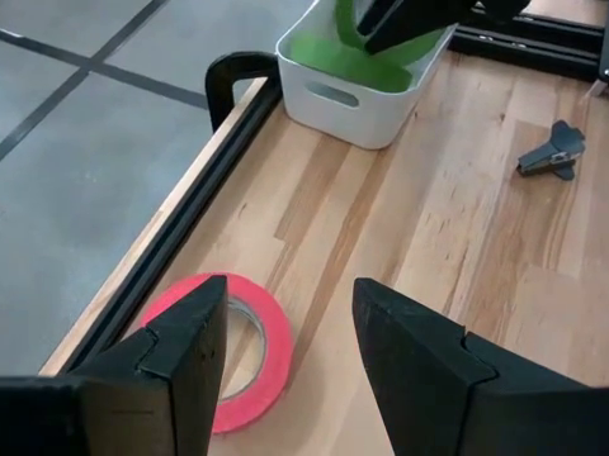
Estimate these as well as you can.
> Identify whether the white bin @ (367, 126) is left or right of the gripper in the image. Tell me briefly.
Relative to the end effector, the white bin @ (367, 126) falls on the right.
> How far does the white bin @ (367, 126) lie from the point of view of this shot? Roughly is fine. Tell me briefly.
The estimated depth of the white bin @ (367, 126) from the camera is 41 centimetres.
